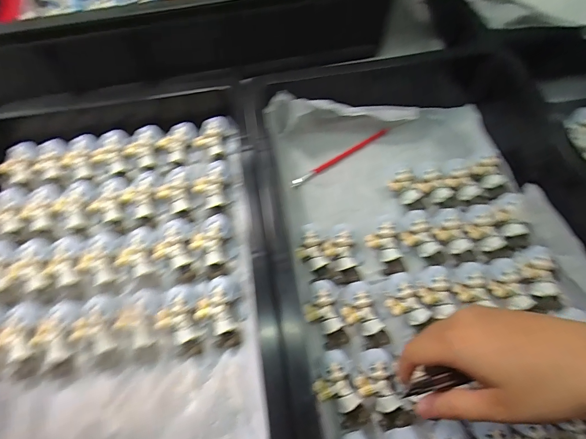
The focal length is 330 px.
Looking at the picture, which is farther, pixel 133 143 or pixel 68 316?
pixel 133 143

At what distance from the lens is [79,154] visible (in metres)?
0.379

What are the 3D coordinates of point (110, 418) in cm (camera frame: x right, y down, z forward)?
(-15.5, 16.9, 27.9)

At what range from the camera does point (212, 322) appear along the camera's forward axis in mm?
299

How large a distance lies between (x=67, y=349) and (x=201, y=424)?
0.138 m

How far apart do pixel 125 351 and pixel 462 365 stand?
0.914 feet

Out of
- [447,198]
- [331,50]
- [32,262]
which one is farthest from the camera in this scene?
[331,50]

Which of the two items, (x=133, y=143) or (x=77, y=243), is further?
(x=133, y=143)

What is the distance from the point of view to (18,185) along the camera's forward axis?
14.47 inches

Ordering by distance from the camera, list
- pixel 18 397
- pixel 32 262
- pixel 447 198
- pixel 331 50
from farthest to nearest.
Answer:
pixel 331 50 → pixel 447 198 → pixel 32 262 → pixel 18 397

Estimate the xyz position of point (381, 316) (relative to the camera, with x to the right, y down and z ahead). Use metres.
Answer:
(0.088, 0.096, 0.326)

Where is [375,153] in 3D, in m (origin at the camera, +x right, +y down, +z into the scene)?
(0.106, -0.085, 0.423)

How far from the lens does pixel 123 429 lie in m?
0.276

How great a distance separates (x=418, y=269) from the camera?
35.2 centimetres

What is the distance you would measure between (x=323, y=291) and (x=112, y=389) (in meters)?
0.208

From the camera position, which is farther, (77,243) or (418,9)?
(418,9)

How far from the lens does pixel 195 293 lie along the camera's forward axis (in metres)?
0.300

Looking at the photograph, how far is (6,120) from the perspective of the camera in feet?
1.174

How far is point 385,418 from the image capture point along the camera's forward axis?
0.290m

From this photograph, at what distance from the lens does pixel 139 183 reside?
0.355 meters

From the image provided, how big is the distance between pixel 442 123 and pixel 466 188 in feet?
0.343

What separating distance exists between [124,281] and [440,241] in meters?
0.334
